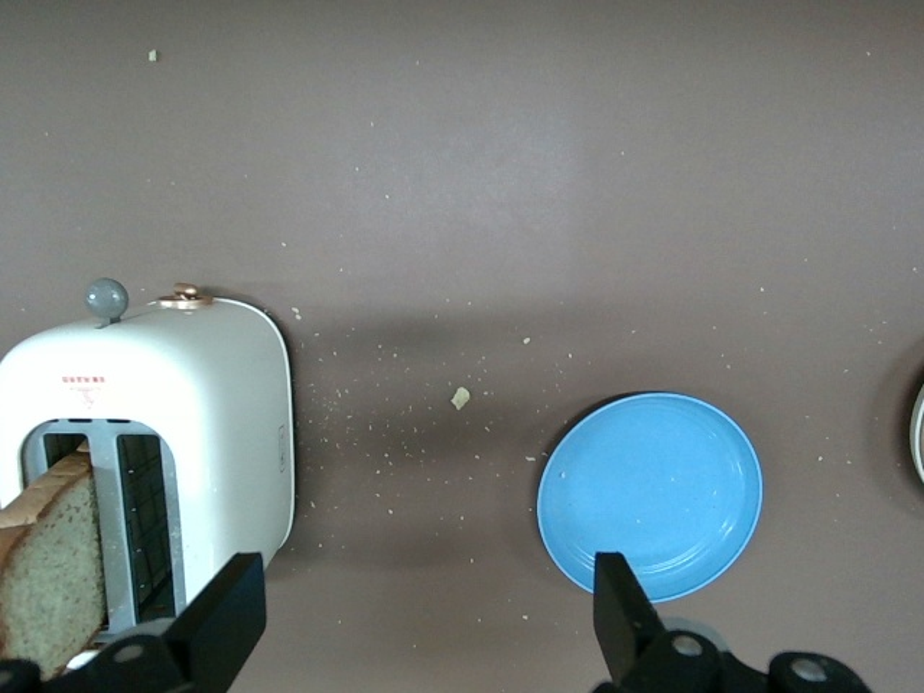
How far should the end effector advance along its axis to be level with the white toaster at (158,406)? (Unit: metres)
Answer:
0.152
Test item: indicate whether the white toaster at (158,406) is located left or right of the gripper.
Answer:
left
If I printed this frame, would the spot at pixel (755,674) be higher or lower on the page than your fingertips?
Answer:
lower
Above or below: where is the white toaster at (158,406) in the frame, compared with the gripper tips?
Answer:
above
